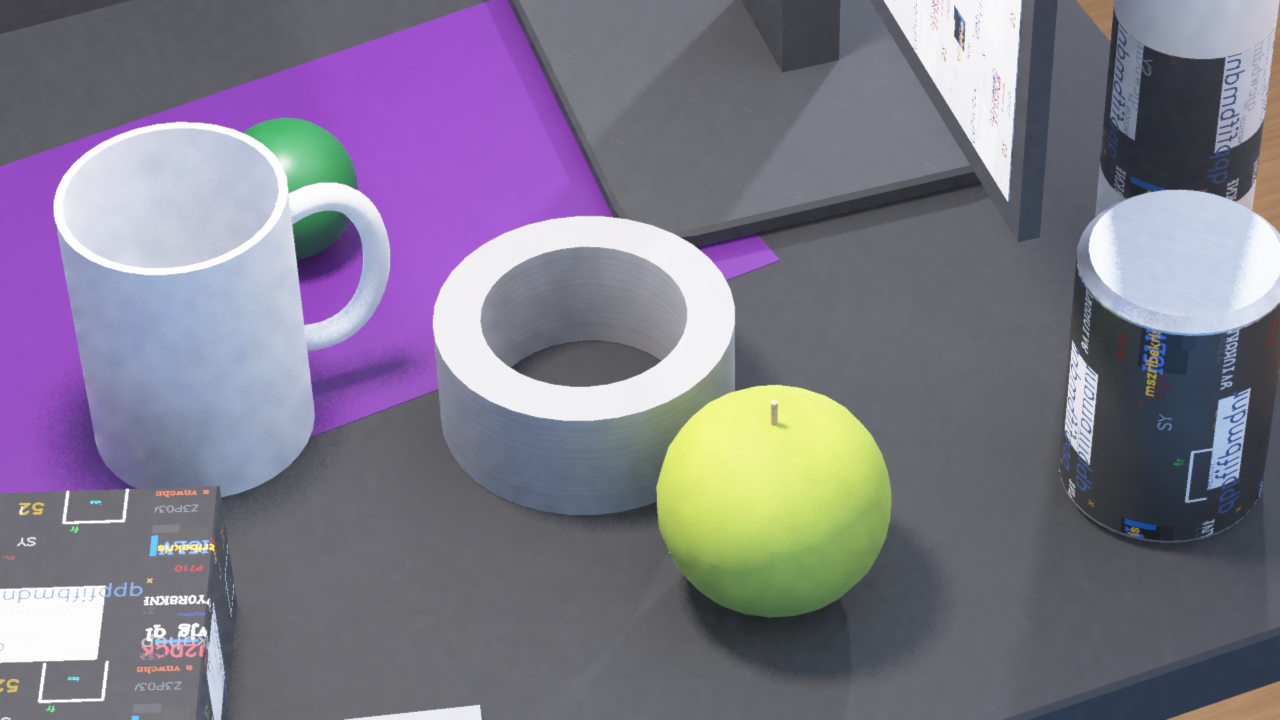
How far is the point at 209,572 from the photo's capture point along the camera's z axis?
1.168 m

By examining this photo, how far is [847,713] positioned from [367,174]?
34.2cm

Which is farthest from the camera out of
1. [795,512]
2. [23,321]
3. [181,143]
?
[23,321]

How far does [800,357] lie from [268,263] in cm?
22.0

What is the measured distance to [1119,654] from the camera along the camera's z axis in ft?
3.975

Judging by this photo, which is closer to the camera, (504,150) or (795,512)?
(795,512)

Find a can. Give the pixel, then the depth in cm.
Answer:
(1171, 365), 118.5 cm

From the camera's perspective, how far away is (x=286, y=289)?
1242 millimetres

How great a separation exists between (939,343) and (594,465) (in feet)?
0.523

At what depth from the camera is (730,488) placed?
3.872ft

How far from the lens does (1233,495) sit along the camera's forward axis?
123.7cm

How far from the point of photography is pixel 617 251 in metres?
1.300

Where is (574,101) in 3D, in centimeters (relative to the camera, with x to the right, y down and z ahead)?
(-2.7, -10.6, 142.4)

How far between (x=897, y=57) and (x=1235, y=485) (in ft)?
0.940

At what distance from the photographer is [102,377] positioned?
1.249 metres

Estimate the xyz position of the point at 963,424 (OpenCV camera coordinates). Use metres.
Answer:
(0.120, 0.024, 1.296)

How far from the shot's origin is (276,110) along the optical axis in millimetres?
1440

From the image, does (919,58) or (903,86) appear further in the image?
(903,86)
